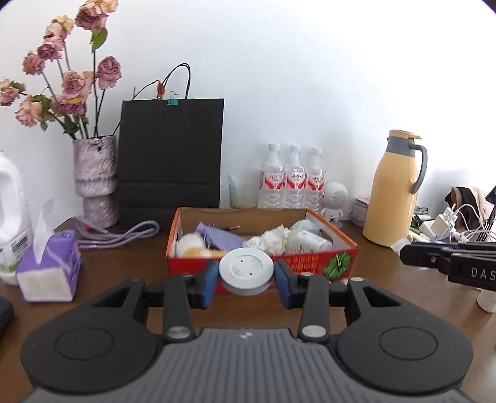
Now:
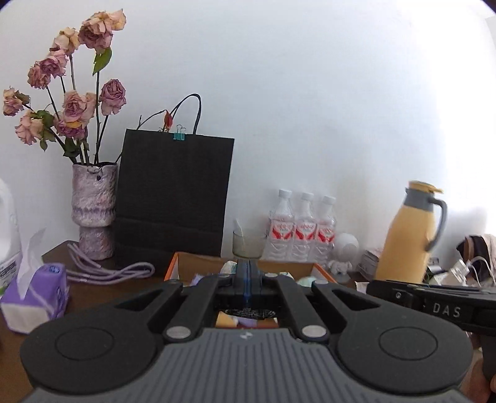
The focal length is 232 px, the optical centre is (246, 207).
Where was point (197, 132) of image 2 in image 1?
[189, 97]
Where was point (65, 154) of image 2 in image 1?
[65, 131]
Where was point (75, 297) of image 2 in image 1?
[86, 263]
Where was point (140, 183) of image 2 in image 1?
[140, 148]
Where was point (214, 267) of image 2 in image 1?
[214, 218]
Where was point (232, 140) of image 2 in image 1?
[222, 100]
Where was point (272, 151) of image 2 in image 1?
[259, 109]
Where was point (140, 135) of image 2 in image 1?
[136, 105]
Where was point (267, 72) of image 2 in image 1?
[249, 40]
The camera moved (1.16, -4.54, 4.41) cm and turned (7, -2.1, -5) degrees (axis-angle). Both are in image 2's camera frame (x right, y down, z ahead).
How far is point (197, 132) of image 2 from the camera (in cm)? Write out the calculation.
Match in image 1: (189, 97)
Lens distortion: too large to triangulate
Estimated depth ≈ 55.3 cm
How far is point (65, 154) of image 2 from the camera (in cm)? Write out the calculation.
Match in image 1: (65, 131)
Lens distortion: too large to triangulate
Estimated depth ≈ 39.9 cm
